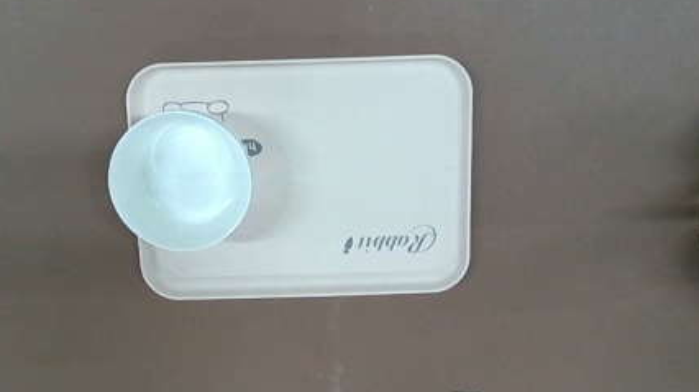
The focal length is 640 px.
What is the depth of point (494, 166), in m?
0.58
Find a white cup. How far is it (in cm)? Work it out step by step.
Position in the image: (178, 174)
Edges: (109, 181), (250, 181)
Size in the image = 250 - 109 = 141 px
True size ~ 11.7 cm
Distance from the camera = focal length * true size / size in the image = 640 * 11.7 / 141 = 53.1 cm
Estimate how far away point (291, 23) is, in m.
0.56
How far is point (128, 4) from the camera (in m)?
0.56
